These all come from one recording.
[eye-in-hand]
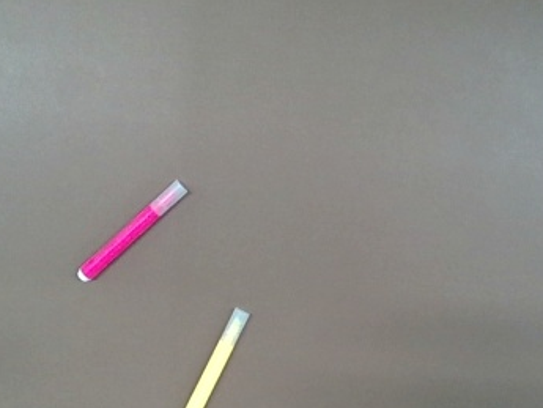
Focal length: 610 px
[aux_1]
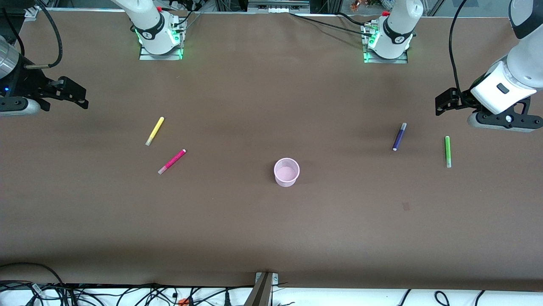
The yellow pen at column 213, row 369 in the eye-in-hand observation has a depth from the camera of 59.1cm.
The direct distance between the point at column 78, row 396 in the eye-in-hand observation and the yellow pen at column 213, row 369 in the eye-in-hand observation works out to 14.0cm.
